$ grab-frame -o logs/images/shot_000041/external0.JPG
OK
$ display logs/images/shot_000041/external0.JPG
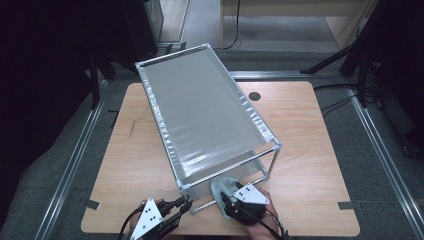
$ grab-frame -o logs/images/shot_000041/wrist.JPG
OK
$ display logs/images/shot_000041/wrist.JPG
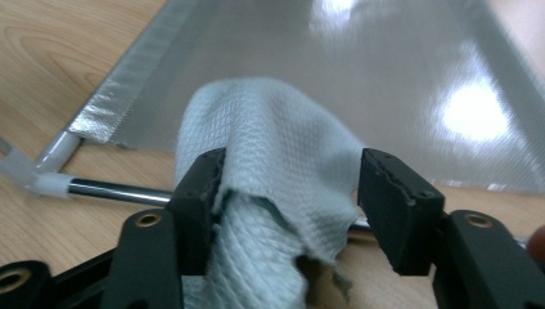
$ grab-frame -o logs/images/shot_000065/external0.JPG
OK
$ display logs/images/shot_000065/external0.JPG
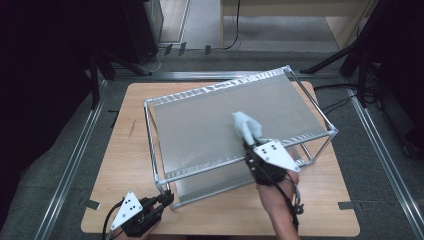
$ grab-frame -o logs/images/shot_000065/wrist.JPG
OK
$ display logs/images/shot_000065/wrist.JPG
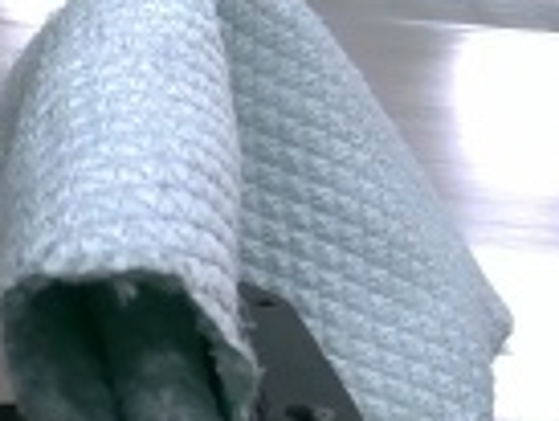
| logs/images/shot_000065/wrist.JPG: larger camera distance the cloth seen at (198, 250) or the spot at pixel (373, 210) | The spot at pixel (373, 210) |
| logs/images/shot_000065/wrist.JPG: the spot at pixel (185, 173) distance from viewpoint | 8 centimeters |
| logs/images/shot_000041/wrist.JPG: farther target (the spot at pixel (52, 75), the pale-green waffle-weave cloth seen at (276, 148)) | The spot at pixel (52, 75) |
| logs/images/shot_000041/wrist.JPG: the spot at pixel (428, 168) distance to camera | 14 centimeters |
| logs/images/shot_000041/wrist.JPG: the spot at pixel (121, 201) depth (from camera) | 13 centimeters |
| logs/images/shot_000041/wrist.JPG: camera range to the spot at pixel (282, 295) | 7 centimeters |
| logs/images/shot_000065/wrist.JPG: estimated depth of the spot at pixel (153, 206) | 8 centimeters |
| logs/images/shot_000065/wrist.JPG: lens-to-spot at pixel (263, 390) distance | 8 centimeters |
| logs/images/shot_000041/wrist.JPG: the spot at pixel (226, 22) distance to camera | 23 centimeters |
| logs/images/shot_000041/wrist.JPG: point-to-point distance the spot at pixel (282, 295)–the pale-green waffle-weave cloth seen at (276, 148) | 4 centimeters |
